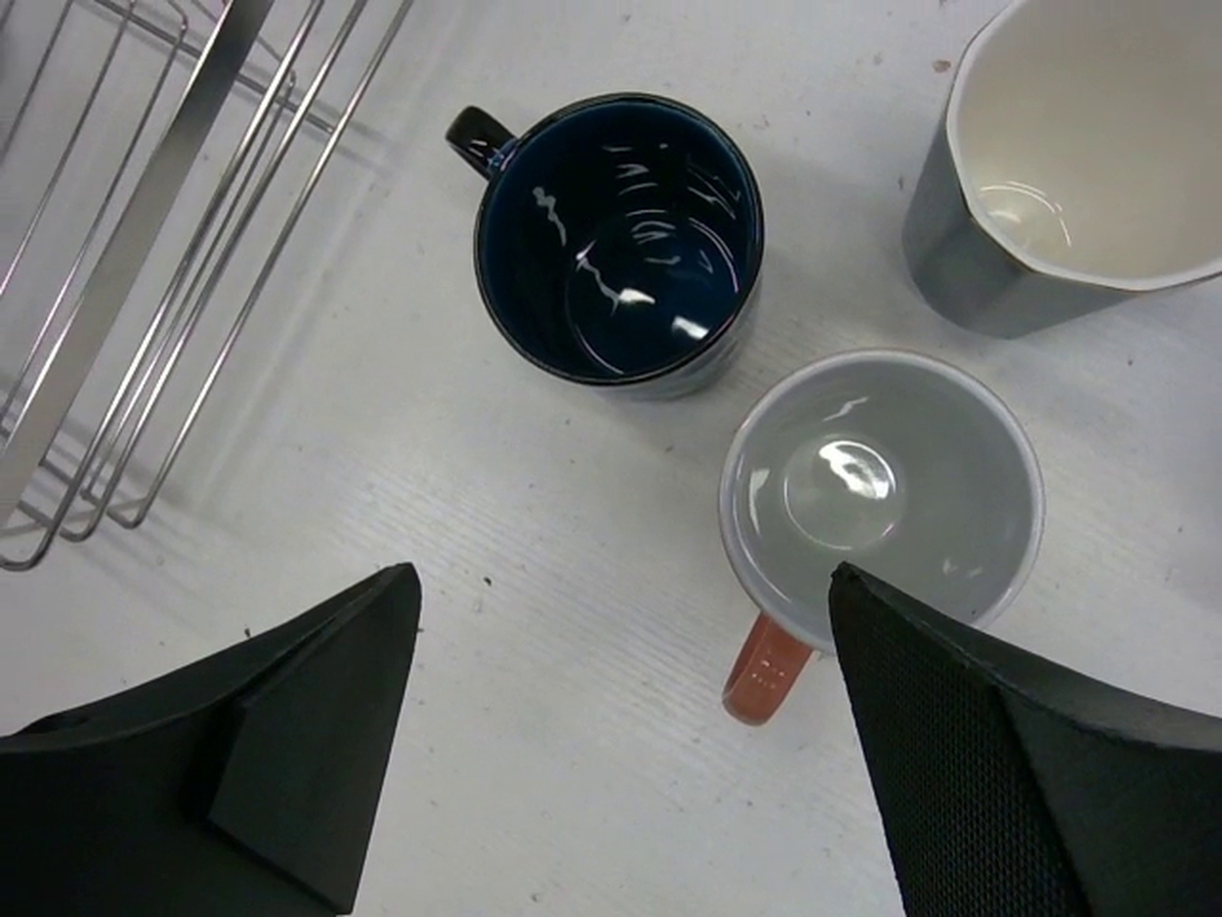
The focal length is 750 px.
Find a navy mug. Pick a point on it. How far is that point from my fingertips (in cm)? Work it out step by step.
Where the fingertips would meet: at (619, 561), depth ≈ 14.9 cm
Navy mug: at (615, 239), depth ≈ 30.1 cm
Ahead = object depth − fingertip depth = 30.1 − 14.9 = 15.2 cm
Right of the fingertips ≈ -0.3 cm
Down from the fingertips ≈ -11.0 cm
Total distance = √(ahead² + right² + down²) = √(15.2² + (-0.3)² + (-11.0)²) = 18.8 cm
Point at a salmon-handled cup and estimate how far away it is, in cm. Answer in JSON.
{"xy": [884, 488], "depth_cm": 29.2}
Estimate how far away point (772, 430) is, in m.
0.212
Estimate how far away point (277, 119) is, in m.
0.341
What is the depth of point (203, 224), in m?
0.334
